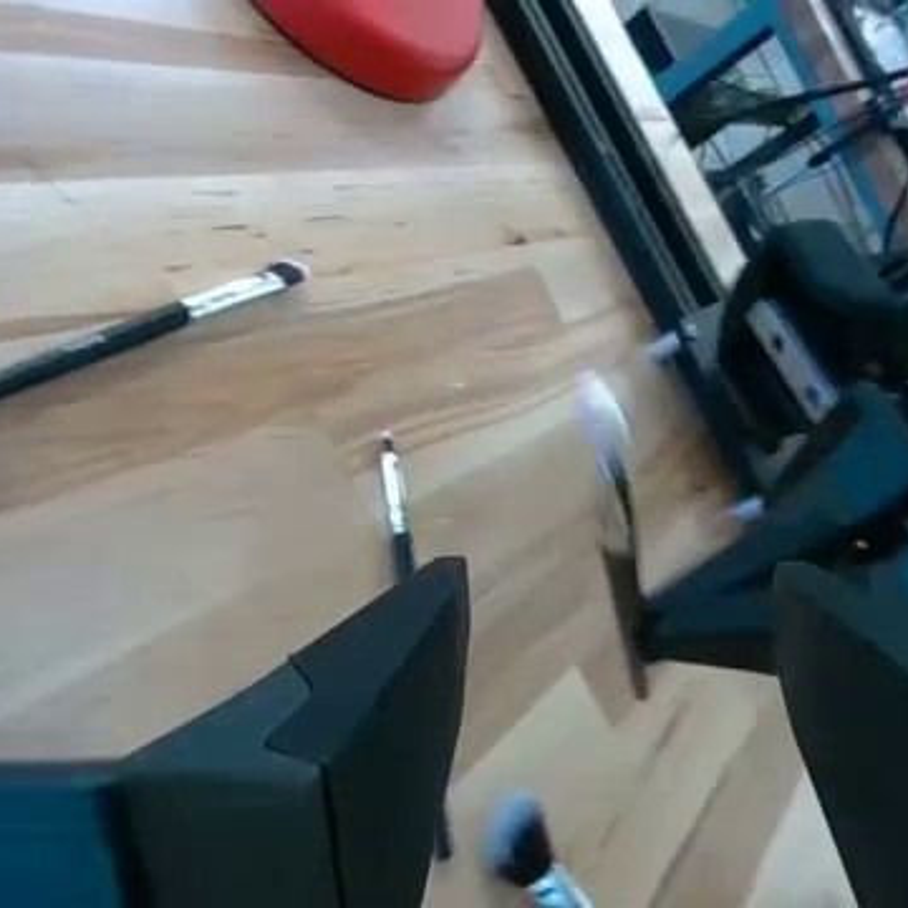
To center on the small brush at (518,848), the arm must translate left.
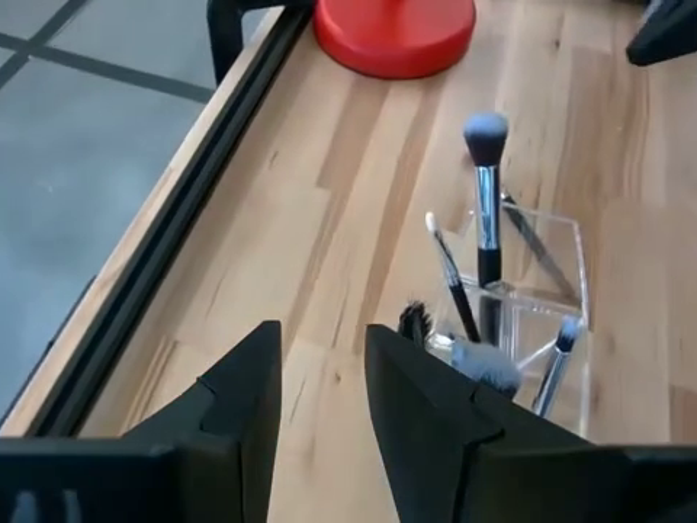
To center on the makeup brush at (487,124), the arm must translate right.
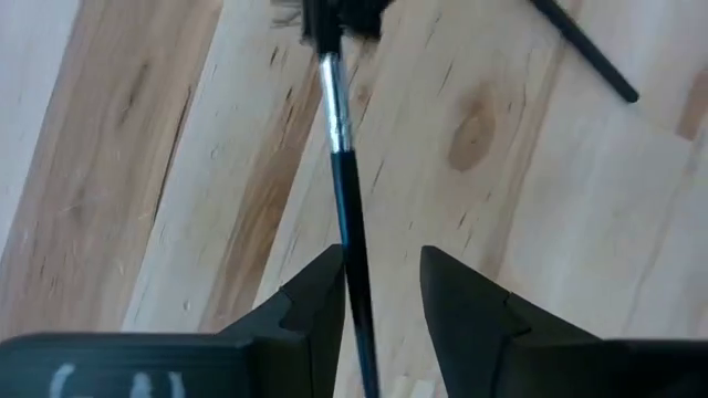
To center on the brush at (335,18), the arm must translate left.
